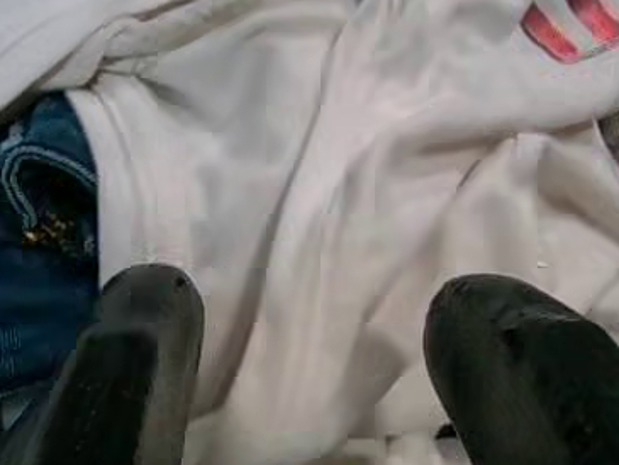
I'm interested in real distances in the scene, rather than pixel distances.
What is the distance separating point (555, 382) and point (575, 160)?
13.7 cm

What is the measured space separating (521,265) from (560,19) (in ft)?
0.351

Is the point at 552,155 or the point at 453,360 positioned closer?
the point at 453,360

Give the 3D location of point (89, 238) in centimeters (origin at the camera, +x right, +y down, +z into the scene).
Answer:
(-4.8, 0.1, 14.7)

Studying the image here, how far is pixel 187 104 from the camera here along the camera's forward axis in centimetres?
15.4

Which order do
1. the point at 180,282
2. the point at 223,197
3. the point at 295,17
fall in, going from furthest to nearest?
the point at 295,17 > the point at 223,197 > the point at 180,282

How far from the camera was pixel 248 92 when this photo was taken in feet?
0.523

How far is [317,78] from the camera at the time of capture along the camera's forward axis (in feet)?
0.553

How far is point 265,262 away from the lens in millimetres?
143

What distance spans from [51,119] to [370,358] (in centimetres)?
8.7

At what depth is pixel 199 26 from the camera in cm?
16.8

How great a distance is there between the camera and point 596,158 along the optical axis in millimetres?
201

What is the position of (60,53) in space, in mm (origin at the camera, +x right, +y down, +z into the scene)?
(-57, -41, 152)

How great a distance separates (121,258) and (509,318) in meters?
0.082

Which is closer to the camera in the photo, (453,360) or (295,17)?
(453,360)

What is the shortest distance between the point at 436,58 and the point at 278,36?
44mm

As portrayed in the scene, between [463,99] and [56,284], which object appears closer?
[56,284]

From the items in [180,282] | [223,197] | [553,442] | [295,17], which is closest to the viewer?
[553,442]

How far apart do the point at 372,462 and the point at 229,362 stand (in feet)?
0.122

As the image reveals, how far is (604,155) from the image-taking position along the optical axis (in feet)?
0.675

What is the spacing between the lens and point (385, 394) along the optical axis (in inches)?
5.78

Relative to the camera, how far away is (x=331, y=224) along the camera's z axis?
0.148 metres

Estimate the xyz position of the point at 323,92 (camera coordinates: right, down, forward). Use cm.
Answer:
(0.3, -3.4, 16.5)
